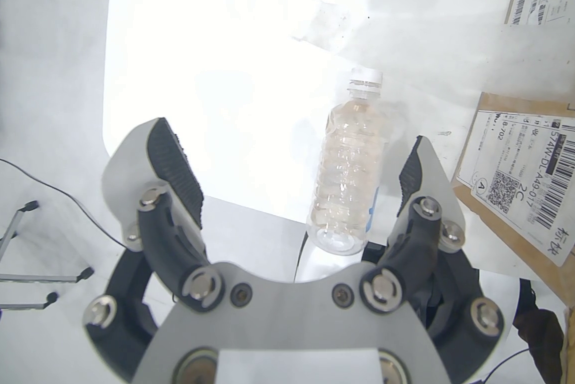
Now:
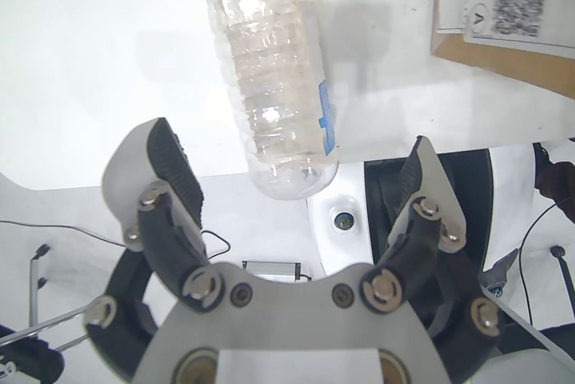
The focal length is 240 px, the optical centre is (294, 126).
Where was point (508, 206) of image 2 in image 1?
hidden
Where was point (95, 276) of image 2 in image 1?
[64, 251]
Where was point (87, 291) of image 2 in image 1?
[48, 261]
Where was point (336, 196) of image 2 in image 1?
[330, 265]
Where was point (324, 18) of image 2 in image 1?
[387, 143]
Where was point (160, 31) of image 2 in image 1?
[282, 111]
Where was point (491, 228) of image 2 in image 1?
hidden
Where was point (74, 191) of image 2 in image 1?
[92, 165]
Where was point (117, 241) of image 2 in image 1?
[102, 227]
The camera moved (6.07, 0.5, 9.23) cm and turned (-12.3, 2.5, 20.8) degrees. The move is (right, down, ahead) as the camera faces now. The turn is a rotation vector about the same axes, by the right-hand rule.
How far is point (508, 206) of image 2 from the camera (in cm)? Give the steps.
Match in image 1: hidden, so can't triangulate
Depth by eye ≈ 57.2 cm
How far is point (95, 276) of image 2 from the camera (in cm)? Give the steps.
Match in image 1: (64, 251)
Lens distortion: too large to triangulate
Depth by eye ≈ 124.4 cm
